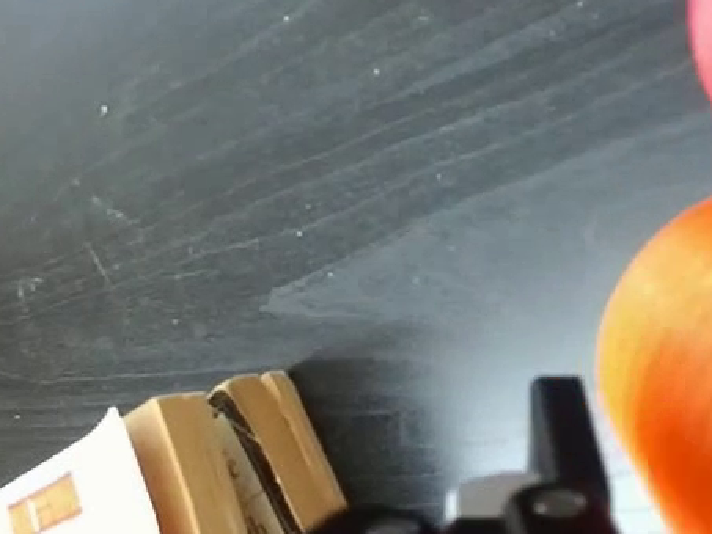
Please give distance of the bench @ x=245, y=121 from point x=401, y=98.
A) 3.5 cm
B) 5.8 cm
B) 5.8 cm
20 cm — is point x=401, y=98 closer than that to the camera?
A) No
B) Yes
A) No
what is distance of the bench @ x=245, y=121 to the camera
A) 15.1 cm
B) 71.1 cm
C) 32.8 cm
C) 32.8 cm
